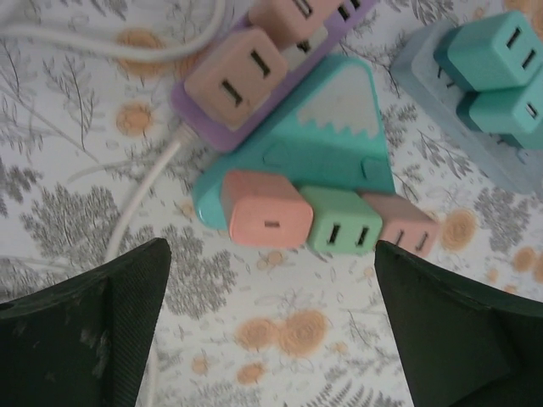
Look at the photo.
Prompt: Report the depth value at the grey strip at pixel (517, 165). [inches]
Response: 10.8

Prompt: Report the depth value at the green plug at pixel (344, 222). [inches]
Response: 6.9

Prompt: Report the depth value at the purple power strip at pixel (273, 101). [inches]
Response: 7.8

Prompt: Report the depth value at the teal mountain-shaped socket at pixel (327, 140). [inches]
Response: 7.9

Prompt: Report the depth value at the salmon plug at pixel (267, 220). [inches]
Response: 6.6

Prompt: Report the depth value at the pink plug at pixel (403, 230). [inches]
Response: 7.4

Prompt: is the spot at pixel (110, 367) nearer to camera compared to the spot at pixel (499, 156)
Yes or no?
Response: Yes

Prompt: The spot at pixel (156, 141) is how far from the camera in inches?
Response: 8.4

